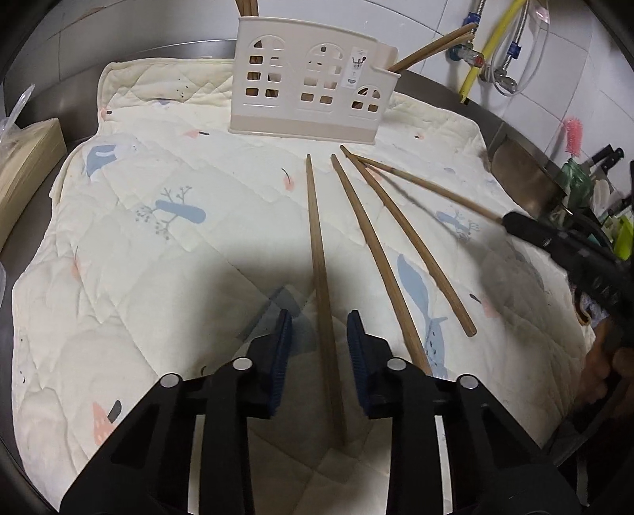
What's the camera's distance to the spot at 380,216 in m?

0.202m

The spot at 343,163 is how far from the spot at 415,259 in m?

0.132m

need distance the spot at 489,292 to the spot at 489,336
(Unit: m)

0.046m

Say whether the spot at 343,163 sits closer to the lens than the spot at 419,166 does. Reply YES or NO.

YES

